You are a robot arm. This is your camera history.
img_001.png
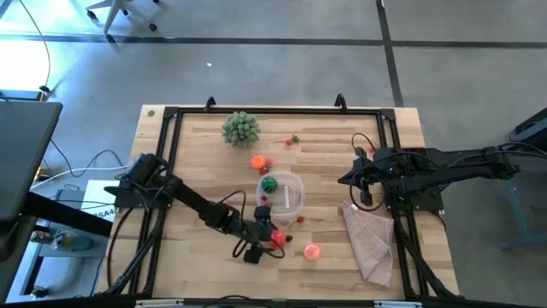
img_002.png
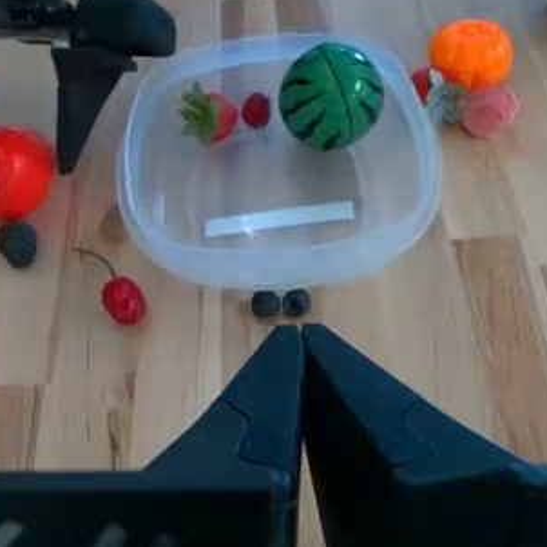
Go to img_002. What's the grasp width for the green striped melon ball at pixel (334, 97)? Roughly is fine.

6 centimetres

